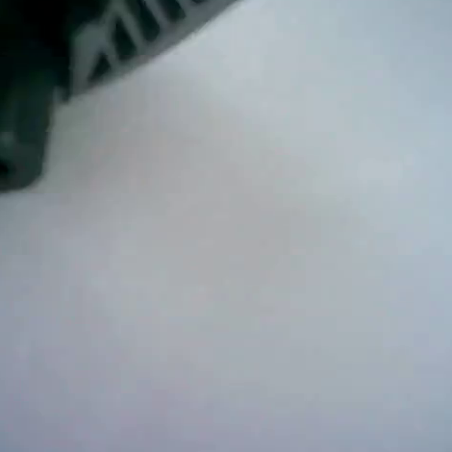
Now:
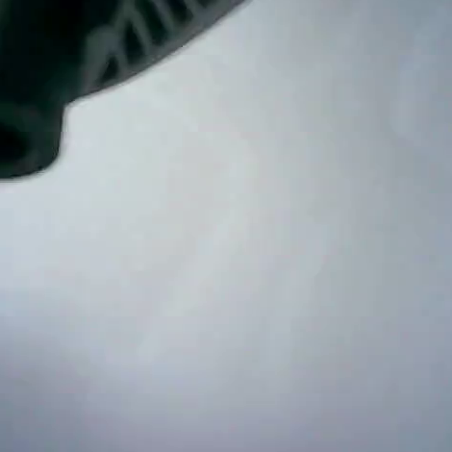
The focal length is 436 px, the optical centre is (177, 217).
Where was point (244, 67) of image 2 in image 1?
[259, 409]
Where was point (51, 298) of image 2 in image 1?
out of view
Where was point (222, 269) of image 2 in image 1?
out of view
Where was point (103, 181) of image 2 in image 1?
out of view
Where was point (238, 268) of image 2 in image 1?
out of view
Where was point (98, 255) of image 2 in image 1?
out of view
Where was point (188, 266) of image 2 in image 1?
out of view
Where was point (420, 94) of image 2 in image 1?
out of view
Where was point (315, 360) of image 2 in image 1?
out of view
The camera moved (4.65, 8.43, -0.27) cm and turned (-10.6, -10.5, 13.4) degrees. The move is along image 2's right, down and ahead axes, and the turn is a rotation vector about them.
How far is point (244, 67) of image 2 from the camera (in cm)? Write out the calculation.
Match in image 1: (259, 409)
Lens distortion: small
Corrected for the turn = (259, 409) rotated by (10.6, 10.5, -13.4) degrees = (372, 295)
Shift in y = 295 − 67 = 228 px
Pixels from centre = 295 − 217 = 78 px
Depth = (focal length × move down − pixels from centre × move ahead) ÷ shift = (436 × 8.43 − 78 × (-0.27)) ÷ 228 = (3675.48 − (-21.06)) ÷ 228 = 3696.54 ÷ 228 = 16.2 cm
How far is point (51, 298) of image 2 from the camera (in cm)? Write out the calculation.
Match in image 1: out of view, so can't triangulate
Depth ≈ 21.0 cm
